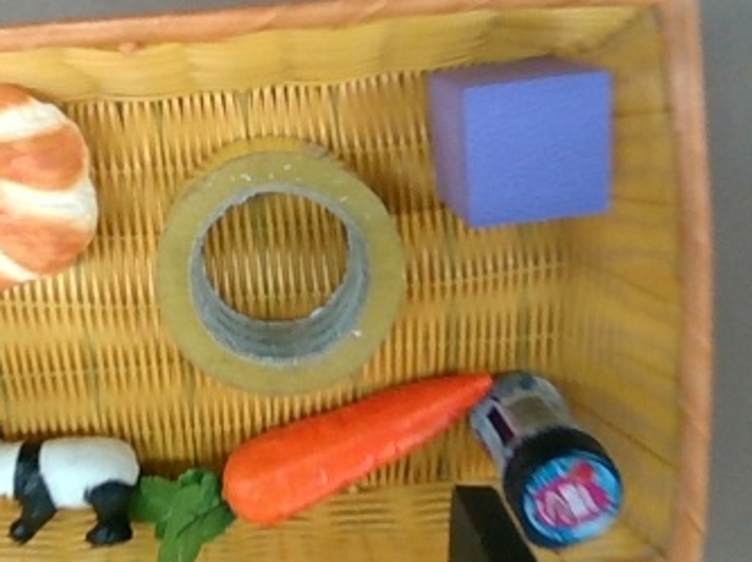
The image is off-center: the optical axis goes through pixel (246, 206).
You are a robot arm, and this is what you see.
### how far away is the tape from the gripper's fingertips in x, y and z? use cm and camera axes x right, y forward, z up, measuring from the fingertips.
(1.1, 23.8, -0.5)

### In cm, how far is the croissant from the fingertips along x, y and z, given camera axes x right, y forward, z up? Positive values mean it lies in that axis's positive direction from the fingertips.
(-8.7, 21.5, 5.9)

